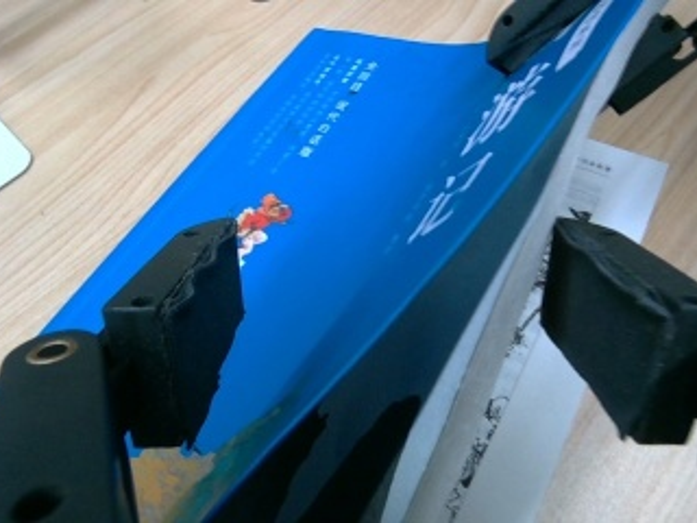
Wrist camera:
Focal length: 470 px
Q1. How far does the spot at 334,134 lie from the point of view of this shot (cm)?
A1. 19.0 centimetres

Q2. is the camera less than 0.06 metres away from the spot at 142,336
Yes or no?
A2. No

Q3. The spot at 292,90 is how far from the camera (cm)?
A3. 21.2 centimetres

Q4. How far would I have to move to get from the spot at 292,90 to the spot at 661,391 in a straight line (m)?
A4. 0.186 metres

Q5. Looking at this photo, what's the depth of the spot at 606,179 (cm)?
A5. 20.0 centimetres

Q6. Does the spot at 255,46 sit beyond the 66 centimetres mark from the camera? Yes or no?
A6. No

